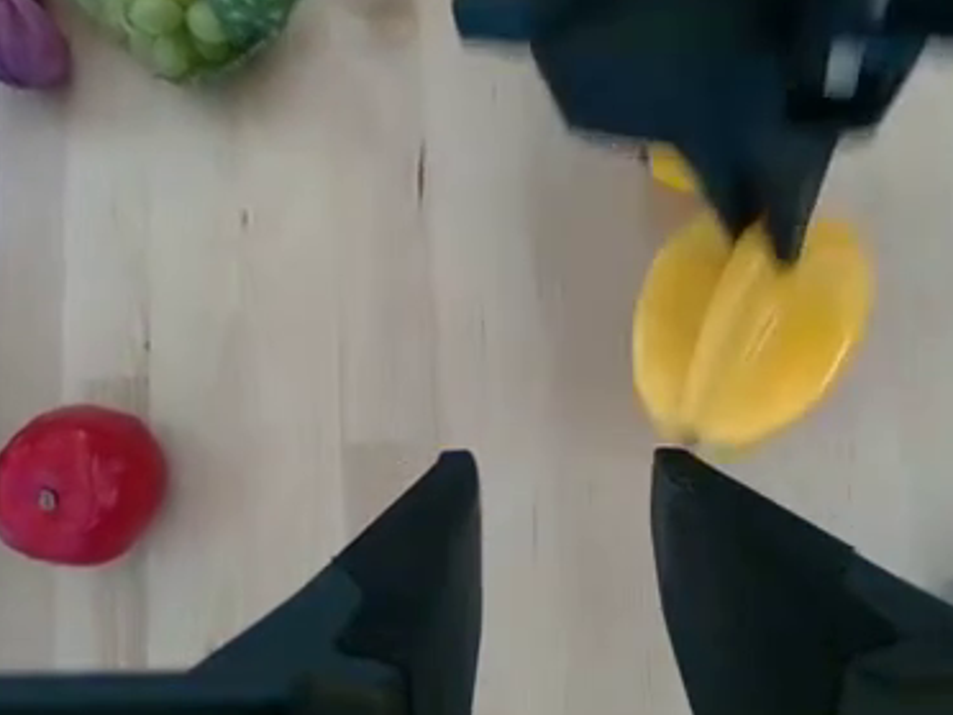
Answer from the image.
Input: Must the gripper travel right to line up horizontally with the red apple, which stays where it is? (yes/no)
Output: no
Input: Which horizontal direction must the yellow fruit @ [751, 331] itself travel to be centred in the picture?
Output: left
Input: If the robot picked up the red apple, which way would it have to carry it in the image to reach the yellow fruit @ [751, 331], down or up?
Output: up
